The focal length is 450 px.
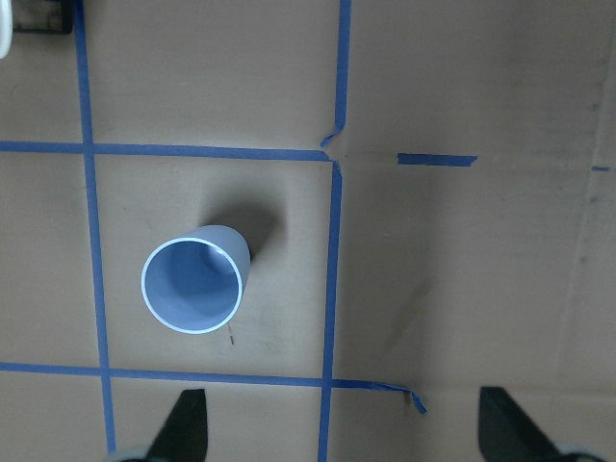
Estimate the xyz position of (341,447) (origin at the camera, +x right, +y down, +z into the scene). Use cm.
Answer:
(3.2, 24.0, 49.3)

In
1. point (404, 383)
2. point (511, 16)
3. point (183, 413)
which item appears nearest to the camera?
point (183, 413)

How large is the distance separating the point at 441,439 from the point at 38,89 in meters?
0.54

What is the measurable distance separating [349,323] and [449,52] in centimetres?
27.5

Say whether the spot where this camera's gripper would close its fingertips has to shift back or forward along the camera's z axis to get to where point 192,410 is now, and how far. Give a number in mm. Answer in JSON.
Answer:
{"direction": "back", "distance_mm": 31}

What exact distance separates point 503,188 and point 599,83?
12.1 cm

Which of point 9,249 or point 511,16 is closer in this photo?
point 511,16

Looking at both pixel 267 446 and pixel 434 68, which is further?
pixel 267 446

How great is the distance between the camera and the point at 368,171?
0.42 m

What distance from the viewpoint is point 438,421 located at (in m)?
0.48

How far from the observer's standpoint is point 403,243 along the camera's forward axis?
17.22 inches

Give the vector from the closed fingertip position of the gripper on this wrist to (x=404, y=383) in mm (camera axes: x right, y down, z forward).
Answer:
(86, 104, 312)

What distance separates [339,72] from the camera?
0.40 meters

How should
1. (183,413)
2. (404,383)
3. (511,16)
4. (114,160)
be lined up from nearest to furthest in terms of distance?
1. (183,413)
2. (511,16)
3. (114,160)
4. (404,383)

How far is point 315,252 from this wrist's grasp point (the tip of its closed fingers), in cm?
28.5

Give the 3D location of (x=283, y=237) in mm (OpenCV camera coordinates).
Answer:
(-28, 7, 441)

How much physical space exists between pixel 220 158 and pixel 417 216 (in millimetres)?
197

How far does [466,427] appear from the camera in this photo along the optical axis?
482 mm

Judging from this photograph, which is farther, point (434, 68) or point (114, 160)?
point (114, 160)

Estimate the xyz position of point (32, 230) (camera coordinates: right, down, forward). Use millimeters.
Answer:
(-282, 0, 447)

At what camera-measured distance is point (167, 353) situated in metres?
0.47

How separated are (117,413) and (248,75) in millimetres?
389

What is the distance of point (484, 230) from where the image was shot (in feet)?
1.42

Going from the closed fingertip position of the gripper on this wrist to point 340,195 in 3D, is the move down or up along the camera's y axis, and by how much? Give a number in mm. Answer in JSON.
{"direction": "up", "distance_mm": 92}

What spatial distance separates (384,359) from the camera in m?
0.47

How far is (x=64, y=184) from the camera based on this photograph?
1.428 feet

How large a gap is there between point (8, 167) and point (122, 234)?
12.6 cm
